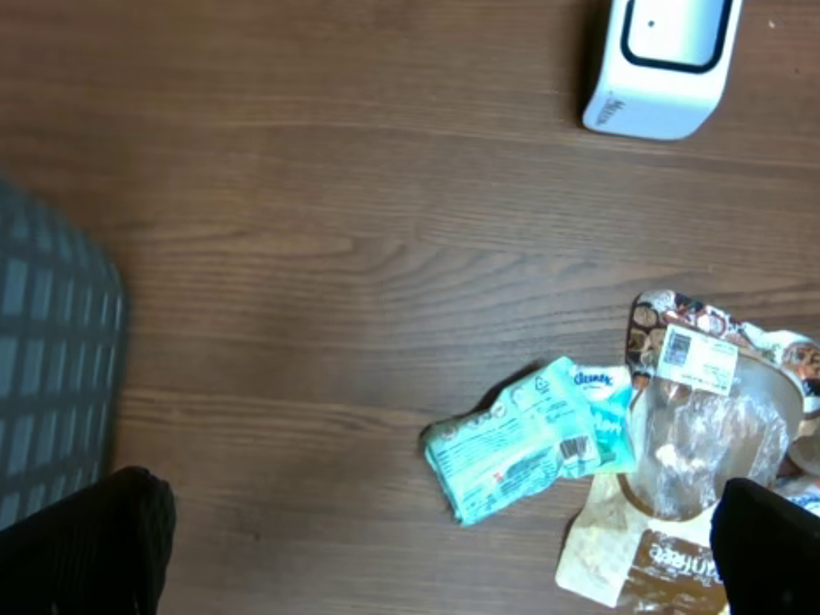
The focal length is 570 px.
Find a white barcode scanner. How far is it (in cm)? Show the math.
Pixel: (675, 18)
Edge pixels: (606, 42), (728, 70)
Apparent size = sqrt((728 - 606)^2 + (70 - 42)^2) = 125 px
Physical size ≈ 8.7 cm
Depth = focal length * physical size / apparent size = 570 * 8.7 / 125 = 39.7 cm
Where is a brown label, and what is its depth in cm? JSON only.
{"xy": [671, 580], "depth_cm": 38.5}
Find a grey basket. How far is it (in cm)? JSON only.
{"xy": [0, 301], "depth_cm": 23.8}
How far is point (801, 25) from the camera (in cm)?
47.6
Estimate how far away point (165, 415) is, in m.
0.401
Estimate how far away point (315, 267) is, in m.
0.422
